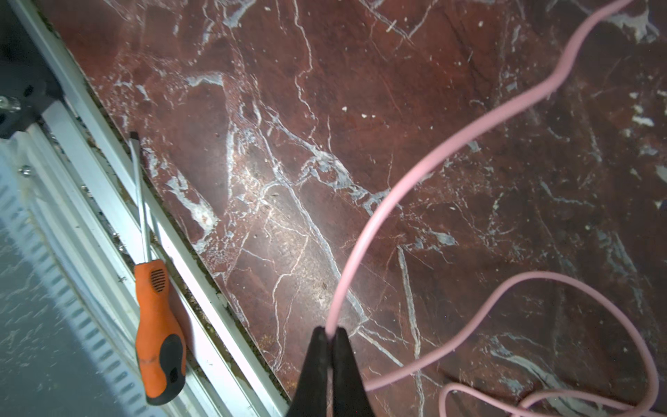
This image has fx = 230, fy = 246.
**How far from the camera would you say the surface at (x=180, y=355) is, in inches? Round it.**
I'd say 7in.

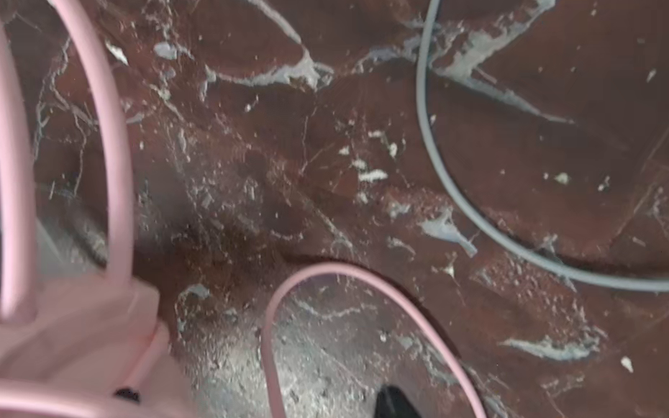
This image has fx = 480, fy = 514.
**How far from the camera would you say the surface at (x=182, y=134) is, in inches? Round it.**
I'd say 9in.

